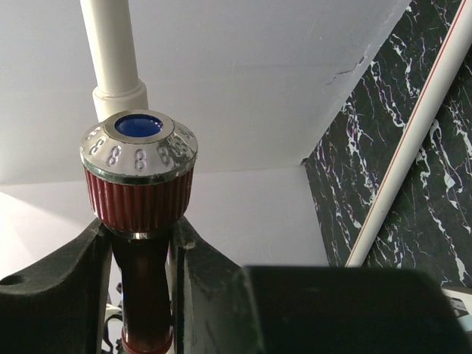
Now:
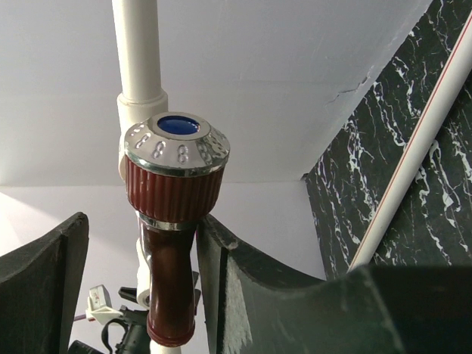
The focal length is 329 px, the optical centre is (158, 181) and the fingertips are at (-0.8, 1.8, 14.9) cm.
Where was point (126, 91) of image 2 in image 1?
[101, 85]
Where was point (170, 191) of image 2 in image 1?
[130, 201]
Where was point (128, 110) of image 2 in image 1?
[104, 104]
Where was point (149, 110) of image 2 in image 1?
[126, 103]
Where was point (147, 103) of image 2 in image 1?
[123, 96]
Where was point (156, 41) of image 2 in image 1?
[130, 30]
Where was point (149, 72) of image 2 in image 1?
[125, 63]
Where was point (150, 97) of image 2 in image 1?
[126, 89]
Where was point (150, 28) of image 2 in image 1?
[122, 16]
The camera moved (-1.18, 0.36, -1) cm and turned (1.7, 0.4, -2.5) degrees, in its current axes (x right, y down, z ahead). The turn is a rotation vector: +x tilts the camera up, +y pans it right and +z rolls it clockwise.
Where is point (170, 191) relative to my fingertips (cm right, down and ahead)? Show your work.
Same point in image 1: (130, 201)
Lens distortion: small
With the camera's turn undone = (130, 201) rotated by (-1.7, -0.4, 2.5) degrees = (127, 210)
Shift in x = 127 - 170 = -43 px
Pixels from centre = 127 - 158 = -31 px
Depth = (focal length * move right - pixels from centre * move ahead) / shift = (329 * (-1.18) - (-31) * (-1)) / (-43) = (-388.22 - 31) / (-43) = -419.22 / (-43) = 9.7 cm
Right of the camera = (x - centre x) * depth / focal length = (170 - 158) * 9.7 / 329 = 0.4 cm
Down from the camera = (y - centre y) * depth / focal length = (191 - 181) * 9.7 / 329 = 0.3 cm
From the fingertips = (right, down, depth) - fingertips = (0.4, 0.3, 9.7) - (-0.8, 1.8, 14.9) = (1.2, -1.5, -5.2) cm
Is that point where the fingertips would close? no
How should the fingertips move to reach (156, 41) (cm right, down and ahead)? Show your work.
Same point in image 1: (130, 30)
Lens distortion: small
With the camera's turn undone = (130, 30) rotated by (-1.7, -0.4, 2.5) degrees = (134, 40)
Shift in x = 134 - 156 = -22 px
Pixels from centre = 134 - 158 = -24 px
Depth = (focal length * move right - pixels from centre * move ahead) / shift = (329 * (-1.18) - (-24) * (-1)) / (-22) = (-388.22 - 24) / (-22) = -412.22 / (-22) = 18.7 cm
Right of the camera = (x - centre x) * depth / focal length = (156 - 158) * 18.7 / 329 = -0.1 cm
Down from the camera = (y - centre y) * depth / focal length = (41 - 181) * 18.7 / 329 = -8.0 cm
From the fingertips = (right, down, depth) - fingertips = (-0.1, -8.0, 18.7) - (-0.8, 1.8, 14.9) = (0.7, -9.8, 3.8) cm
Is that point where the fingertips would close? no
